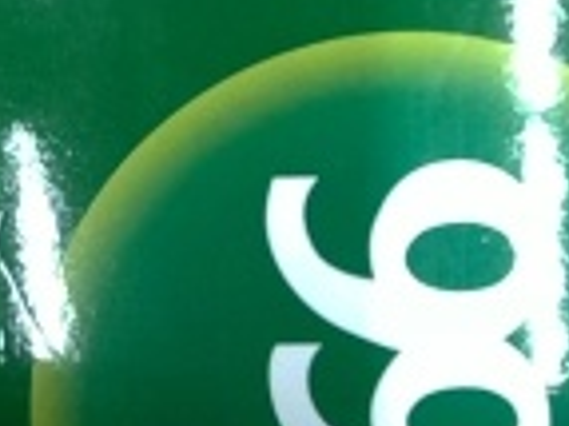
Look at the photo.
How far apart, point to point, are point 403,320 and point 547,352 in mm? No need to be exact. About 11 mm.
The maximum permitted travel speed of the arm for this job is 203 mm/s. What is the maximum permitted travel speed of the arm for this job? 203 mm/s
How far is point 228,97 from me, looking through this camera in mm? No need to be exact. About 64 mm.
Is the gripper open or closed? Cannot be determined; no gripper is visible.
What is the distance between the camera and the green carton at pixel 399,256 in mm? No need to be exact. About 64 mm.
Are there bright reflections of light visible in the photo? Yes, there are.
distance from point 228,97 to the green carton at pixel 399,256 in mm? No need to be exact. About 17 mm.
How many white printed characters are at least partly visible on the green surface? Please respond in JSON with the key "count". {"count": 2}
